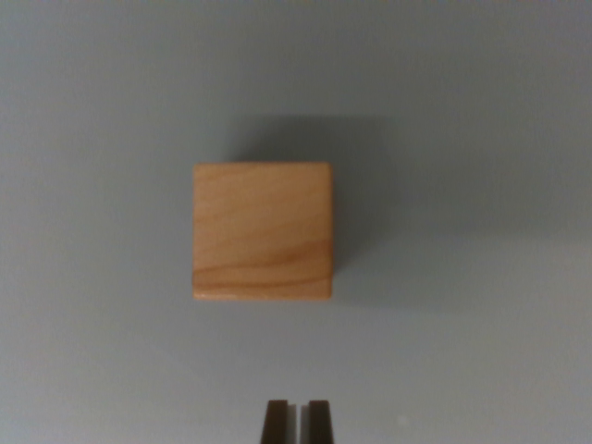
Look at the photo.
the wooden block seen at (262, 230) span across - 0.04 m
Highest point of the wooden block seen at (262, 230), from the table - 0.04 m
